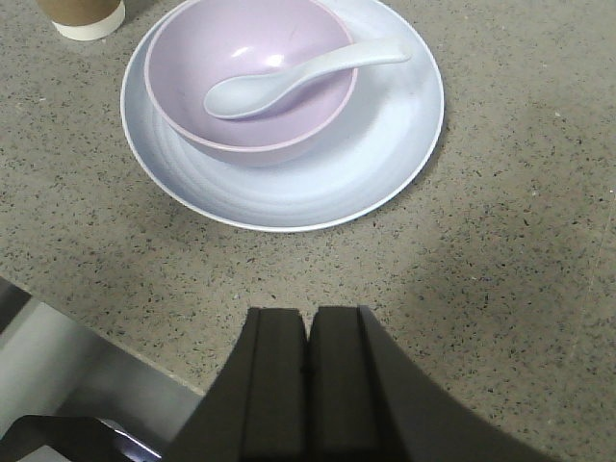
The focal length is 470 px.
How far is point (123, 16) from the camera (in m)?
0.404
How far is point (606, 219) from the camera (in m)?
0.329
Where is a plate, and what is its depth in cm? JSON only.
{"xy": [375, 148], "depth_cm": 34.4}
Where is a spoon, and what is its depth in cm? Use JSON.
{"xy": [241, 96], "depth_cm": 35.4}
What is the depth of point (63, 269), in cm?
30.7
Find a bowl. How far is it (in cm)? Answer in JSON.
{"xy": [215, 40], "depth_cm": 35.0}
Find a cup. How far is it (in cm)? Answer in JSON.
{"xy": [82, 19], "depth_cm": 37.4}
